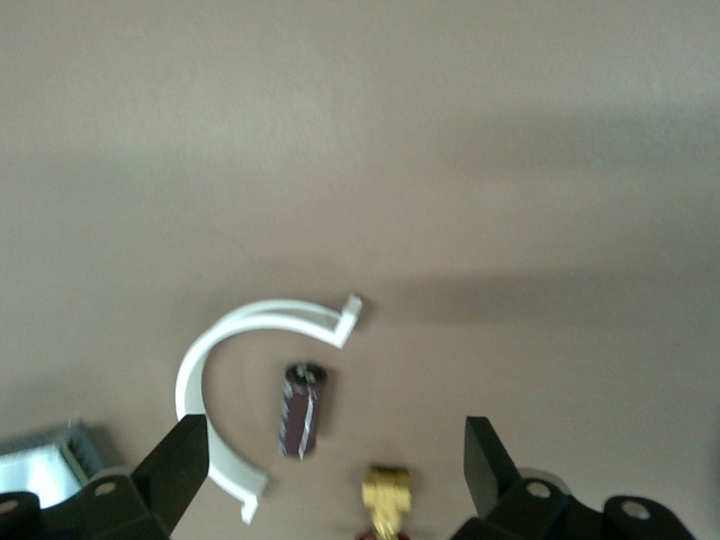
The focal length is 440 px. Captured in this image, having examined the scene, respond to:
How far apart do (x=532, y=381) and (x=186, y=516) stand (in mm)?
311

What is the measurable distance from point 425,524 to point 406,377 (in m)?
0.133

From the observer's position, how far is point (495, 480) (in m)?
0.115

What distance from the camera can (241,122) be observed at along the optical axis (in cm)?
26.5

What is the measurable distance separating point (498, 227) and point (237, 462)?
0.872 ft

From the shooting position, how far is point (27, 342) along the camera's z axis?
1.109ft

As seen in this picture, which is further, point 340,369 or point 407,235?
point 340,369

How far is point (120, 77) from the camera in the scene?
0.266 m

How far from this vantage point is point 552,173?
0.251m

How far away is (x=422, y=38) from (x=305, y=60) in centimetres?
6.7

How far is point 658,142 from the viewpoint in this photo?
0.239 metres

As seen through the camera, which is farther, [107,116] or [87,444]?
[87,444]

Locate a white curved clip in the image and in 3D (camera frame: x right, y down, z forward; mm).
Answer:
[204, 360], at (-116, 63, 317)

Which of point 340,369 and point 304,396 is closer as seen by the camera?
point 304,396

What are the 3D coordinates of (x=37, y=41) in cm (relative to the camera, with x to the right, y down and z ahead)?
(-20.0, -14.4, 26.6)

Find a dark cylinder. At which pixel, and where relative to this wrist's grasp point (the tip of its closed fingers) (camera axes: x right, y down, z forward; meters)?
[302, 408], offset (-0.031, 0.028, 0.128)

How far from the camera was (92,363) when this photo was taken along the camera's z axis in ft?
1.103

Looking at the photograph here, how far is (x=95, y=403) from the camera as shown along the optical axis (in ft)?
1.143

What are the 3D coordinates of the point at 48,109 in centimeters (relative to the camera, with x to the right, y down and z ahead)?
(-20.3, -10.7, 27.9)
